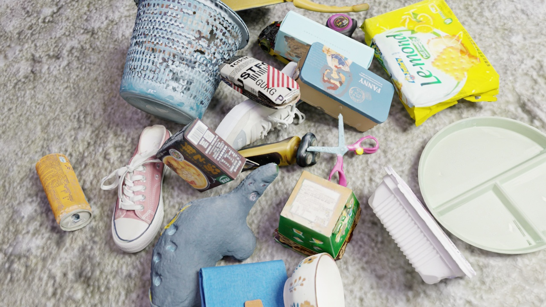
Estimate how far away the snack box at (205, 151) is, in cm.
62.9
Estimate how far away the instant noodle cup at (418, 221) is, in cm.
55.4
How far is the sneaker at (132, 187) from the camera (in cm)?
68.2
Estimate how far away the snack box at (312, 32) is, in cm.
72.1
